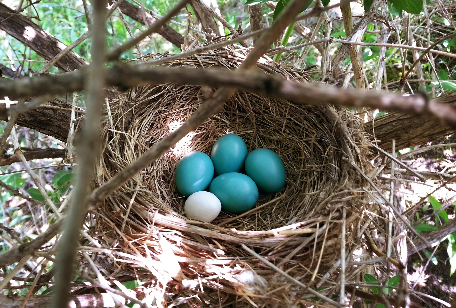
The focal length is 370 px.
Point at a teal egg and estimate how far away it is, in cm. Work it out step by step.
Position in the image: (235, 192)
Endpoints: (212, 181), (256, 202)
Apparent size = √((256 − 212)² + (202 − 181)²) = 49 px
Actual size ≈ 2.8 cm
Distance = focal length × actual size ÷ apparent size = 370 × 2.8 ÷ 49 = 21.1 cm
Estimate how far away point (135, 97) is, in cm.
21.5
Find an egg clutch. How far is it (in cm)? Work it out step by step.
Position in the image: (227, 177)
Endpoints: (179, 190), (283, 163)
Apparent size = √((283 − 179)² + (190 − 163)²) = 107 px
Actual size ≈ 6.4 cm
Distance = focal length × actual size ÷ apparent size = 370 × 6.4 ÷ 107 = 22.1 cm
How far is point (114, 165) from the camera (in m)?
0.19
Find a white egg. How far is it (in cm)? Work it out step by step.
Position in the image: (202, 206)
Endpoints: (183, 206), (221, 206)
Apparent size = 221 − 183 = 38 px
Actual size ≈ 2.0 cm
Distance = focal length × actual size ÷ apparent size = 370 × 2.0 ÷ 38 = 19.5 cm
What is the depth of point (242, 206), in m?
0.21
